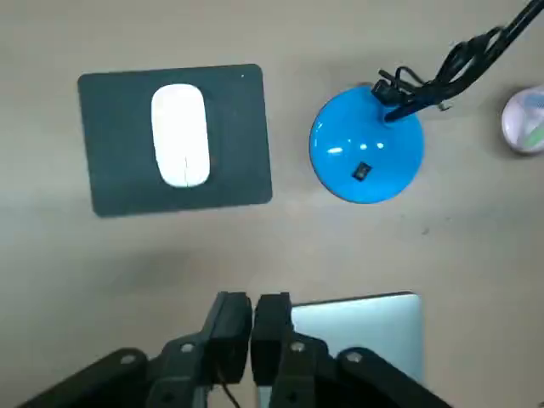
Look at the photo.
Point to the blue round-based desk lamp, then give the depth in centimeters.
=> (x=340, y=166), 39 centimetres
